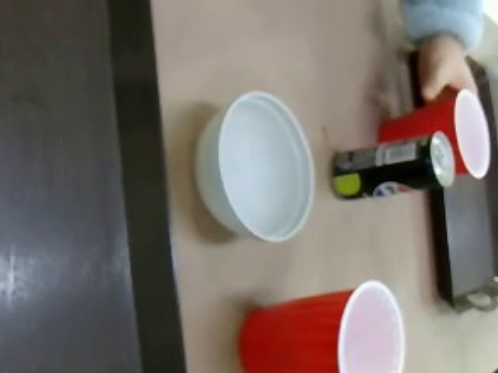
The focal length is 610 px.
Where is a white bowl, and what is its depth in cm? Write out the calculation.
Pixel: (254, 163)
Endpoints: (255, 92), (255, 236)
Apparent size = 236 - 92 = 144 px
True size: about 11.3 cm
Distance = focal length * true size / apparent size = 610 * 11.3 / 144 = 47.9 cm
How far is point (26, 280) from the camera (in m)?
0.356
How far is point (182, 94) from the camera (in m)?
0.460
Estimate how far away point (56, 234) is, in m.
0.375
